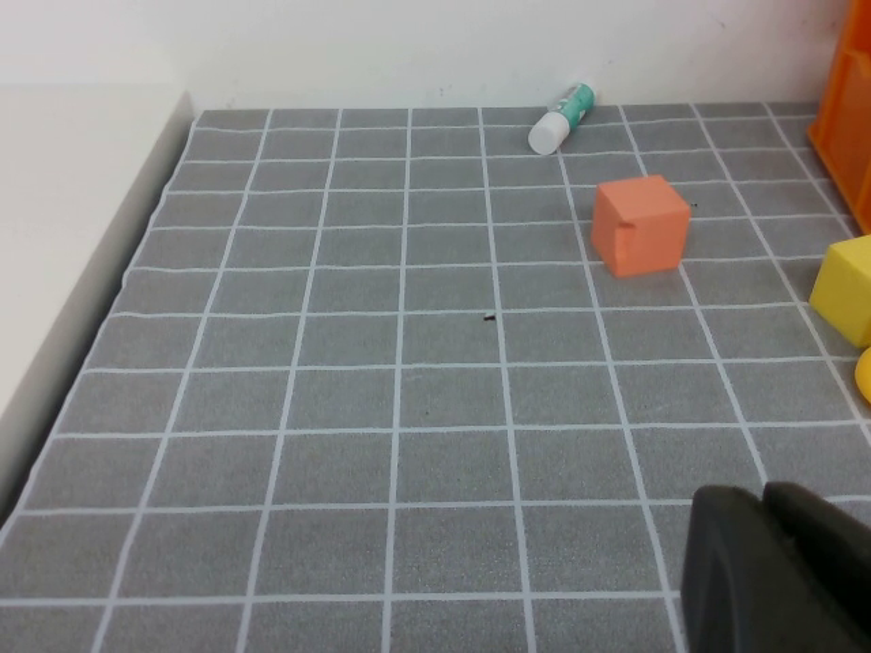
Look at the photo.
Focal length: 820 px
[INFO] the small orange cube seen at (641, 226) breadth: 5.1cm
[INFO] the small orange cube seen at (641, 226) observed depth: 41.7cm
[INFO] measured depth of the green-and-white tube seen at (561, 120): 52.7cm
